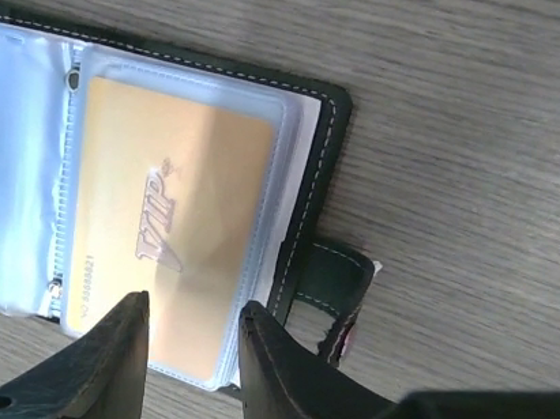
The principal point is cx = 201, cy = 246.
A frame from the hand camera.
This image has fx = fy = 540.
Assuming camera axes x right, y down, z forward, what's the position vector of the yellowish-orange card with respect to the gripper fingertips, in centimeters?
-0.5, -4.0, 0.0
